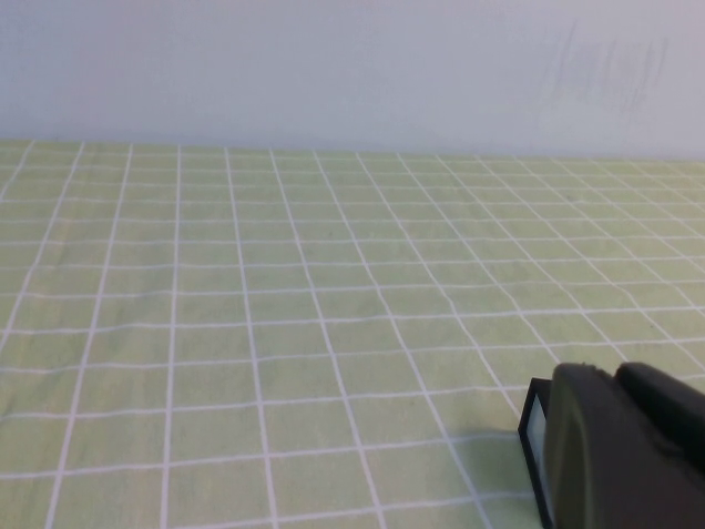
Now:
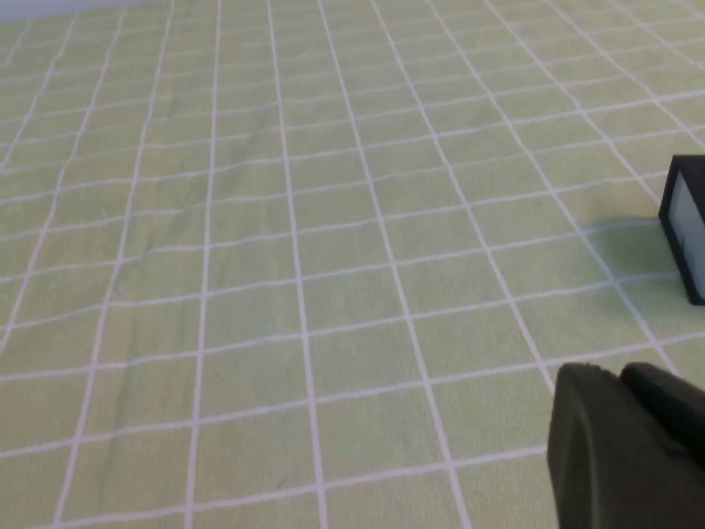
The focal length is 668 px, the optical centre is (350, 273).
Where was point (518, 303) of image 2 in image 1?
[385, 512]
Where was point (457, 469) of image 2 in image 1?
out of view
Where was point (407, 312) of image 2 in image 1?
[274, 514]
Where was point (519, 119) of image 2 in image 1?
[401, 314]
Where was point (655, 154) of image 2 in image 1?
[518, 367]
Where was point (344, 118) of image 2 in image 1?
[237, 290]
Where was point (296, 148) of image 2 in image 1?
[185, 315]
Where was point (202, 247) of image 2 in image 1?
[66, 417]
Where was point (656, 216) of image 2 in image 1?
[516, 431]
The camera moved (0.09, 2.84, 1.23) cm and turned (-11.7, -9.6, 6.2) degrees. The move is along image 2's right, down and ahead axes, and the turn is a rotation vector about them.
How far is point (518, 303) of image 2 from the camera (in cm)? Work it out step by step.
In image 1: (385, 512)
Lens distortion: small
With the camera's turn undone = (385, 512) rotated by (11.7, 9.6, -6.2) degrees = (513, 360)
Disparity in y = 360 - 303 = 57 px
Pixels from centre = 360 - 273 = 87 px
Depth = (focal length × move down - pixels from centre × move ahead) / disparity = (668 × 2.84 - 87 × 1.23) / 57 = (1897.12 - 107.01) / 57 = 1790.11 / 57 = 31.4 cm
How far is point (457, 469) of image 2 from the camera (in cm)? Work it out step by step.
In image 1: out of view, so can't triangulate
Estimated depth ≈ 25.7 cm
